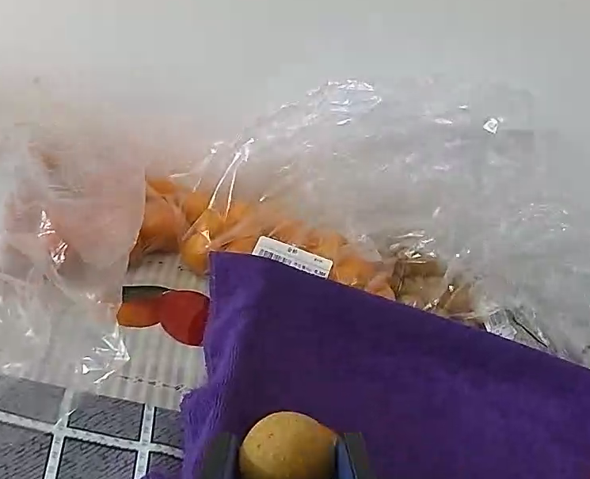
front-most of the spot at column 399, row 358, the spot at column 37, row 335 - The spot at column 37, row 335
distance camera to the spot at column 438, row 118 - 12.7 inches
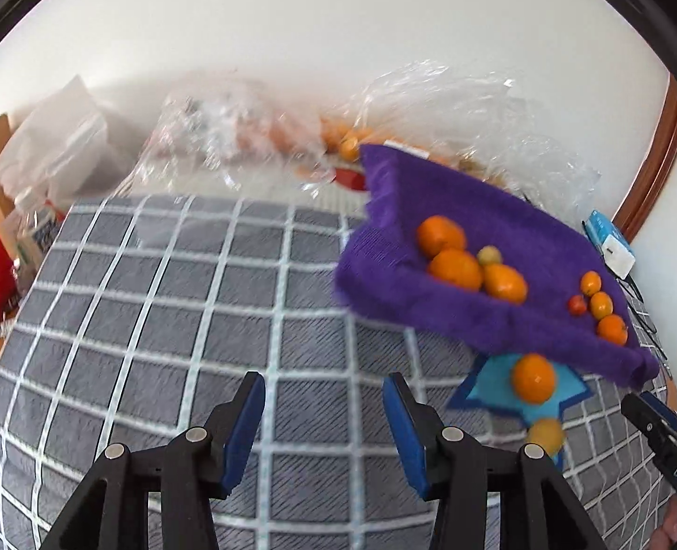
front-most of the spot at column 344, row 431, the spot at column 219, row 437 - The spot at column 219, row 437
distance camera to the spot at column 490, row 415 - 5.7 inches
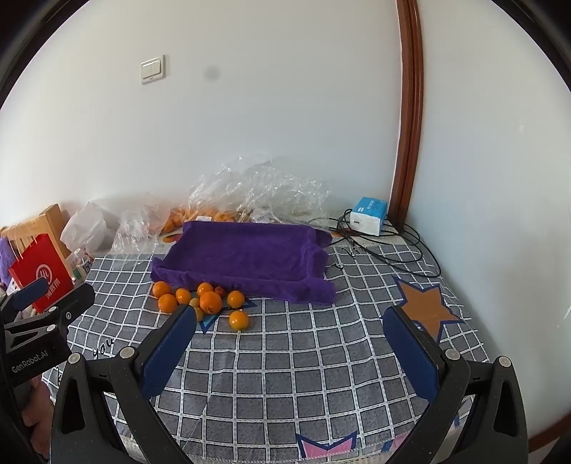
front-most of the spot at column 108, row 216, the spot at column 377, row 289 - The spot at column 377, row 289
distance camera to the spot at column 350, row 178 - 26.8 inches
